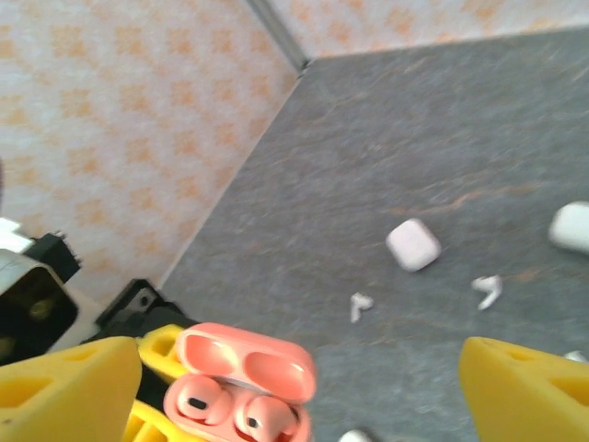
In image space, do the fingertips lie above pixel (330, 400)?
yes

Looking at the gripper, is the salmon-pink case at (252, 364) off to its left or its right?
left

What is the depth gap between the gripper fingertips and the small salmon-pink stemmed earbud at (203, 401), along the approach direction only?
2.2 cm

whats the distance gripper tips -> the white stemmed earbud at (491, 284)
31.2 cm

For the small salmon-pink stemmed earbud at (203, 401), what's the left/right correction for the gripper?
3.6 cm to the left

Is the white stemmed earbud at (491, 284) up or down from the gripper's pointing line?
down

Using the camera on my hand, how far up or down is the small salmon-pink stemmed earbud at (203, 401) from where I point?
4.8 cm down

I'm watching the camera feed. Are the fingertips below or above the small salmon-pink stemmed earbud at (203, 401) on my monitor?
above

